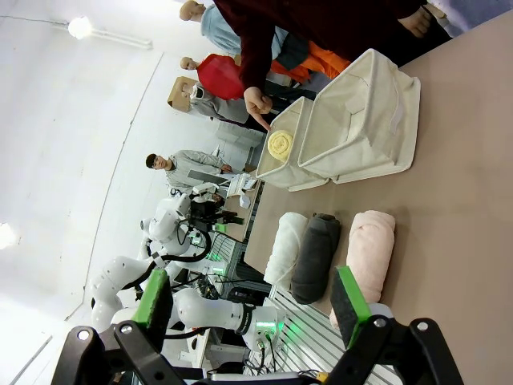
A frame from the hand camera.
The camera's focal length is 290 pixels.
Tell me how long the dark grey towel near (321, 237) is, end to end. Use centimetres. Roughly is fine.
21 cm.
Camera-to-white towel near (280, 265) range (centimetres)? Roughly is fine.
77 cm.
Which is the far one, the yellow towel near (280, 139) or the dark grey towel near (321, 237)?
The yellow towel.
